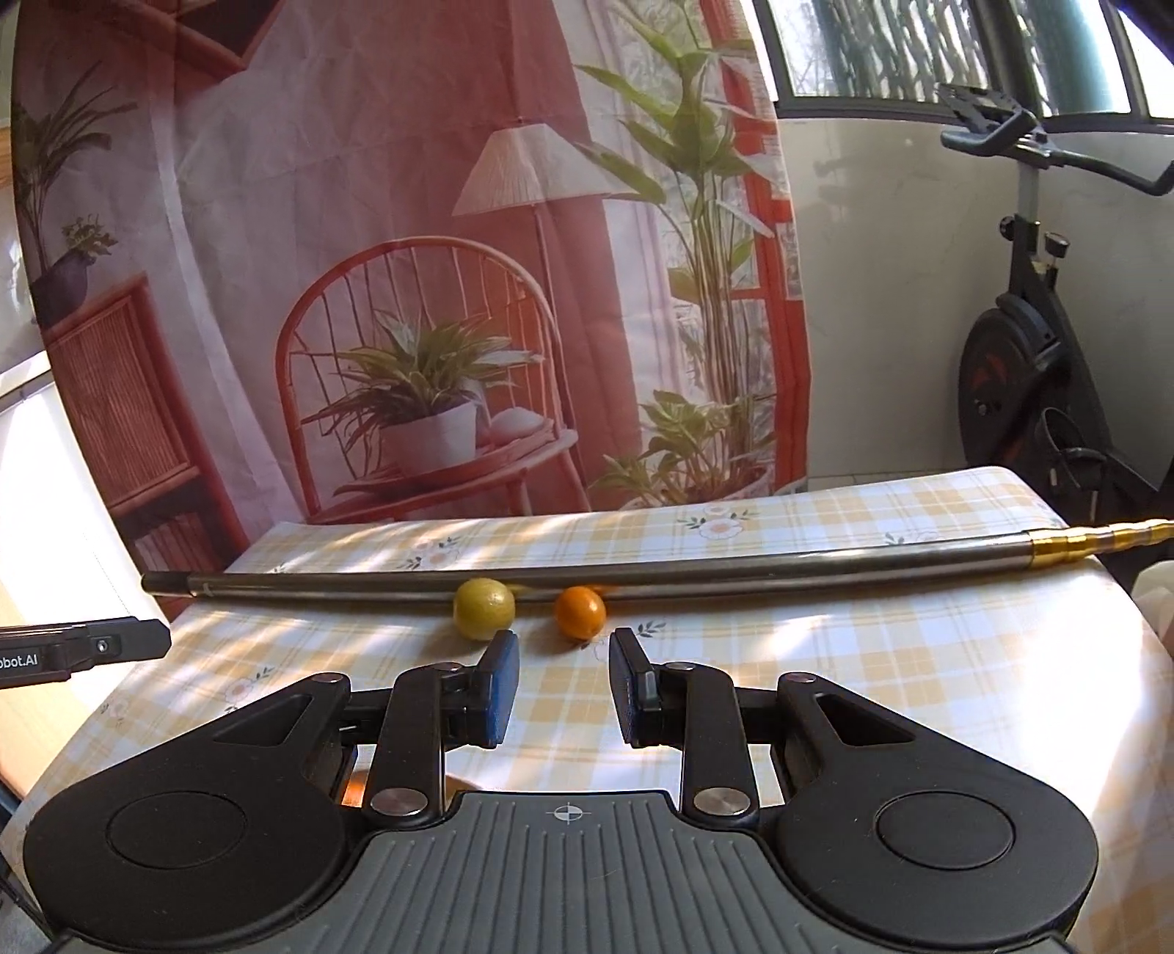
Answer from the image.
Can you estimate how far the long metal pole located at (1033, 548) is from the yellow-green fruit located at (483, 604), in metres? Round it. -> Roughly 0.43 m.
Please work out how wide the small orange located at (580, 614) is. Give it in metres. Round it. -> I'd estimate 0.04 m.
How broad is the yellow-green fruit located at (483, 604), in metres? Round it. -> I'd put it at 0.05 m.
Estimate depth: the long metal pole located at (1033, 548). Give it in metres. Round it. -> Around 0.30 m.
